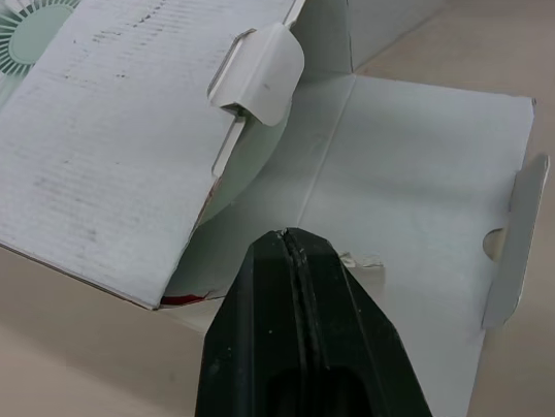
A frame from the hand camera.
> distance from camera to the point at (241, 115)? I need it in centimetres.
11.4 centimetres
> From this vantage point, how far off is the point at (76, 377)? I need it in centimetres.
16.3 centimetres
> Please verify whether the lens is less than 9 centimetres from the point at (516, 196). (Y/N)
N
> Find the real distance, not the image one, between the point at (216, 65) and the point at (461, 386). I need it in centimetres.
13.0 centimetres
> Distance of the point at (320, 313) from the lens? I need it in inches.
2.6 inches
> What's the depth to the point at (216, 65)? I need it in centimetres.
12.3 centimetres
